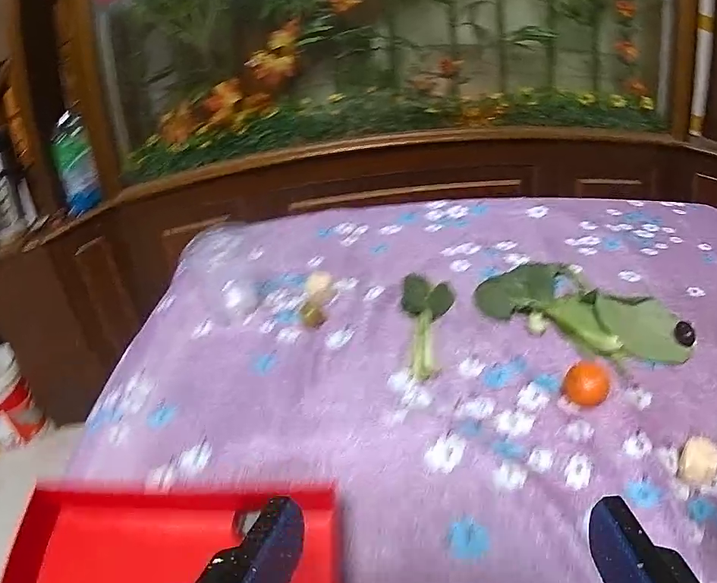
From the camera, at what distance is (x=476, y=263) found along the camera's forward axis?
52.4 centimetres

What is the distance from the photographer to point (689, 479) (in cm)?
23.4

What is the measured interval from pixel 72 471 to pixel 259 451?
0.181 metres

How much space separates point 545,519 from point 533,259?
34.5 centimetres

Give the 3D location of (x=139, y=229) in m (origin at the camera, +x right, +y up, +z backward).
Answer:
(-0.694, 0.217, -1.355)

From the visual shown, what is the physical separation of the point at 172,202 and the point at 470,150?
87.0 cm

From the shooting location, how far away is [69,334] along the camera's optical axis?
134.6cm

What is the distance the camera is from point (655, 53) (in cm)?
114.5

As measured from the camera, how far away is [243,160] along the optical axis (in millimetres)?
1273

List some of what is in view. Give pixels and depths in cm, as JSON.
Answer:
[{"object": "red tray", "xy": [70, 534], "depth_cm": 25.9}]

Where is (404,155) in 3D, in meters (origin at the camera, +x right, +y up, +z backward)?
(0.116, 0.383, -1.265)

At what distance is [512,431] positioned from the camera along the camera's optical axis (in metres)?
0.302

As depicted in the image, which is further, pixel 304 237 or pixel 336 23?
pixel 336 23

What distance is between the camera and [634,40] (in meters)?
1.144

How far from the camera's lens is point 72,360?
1.400 meters

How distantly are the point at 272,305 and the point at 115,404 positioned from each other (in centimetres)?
19.8

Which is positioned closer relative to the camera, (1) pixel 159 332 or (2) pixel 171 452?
(2) pixel 171 452

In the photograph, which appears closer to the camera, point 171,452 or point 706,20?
point 171,452
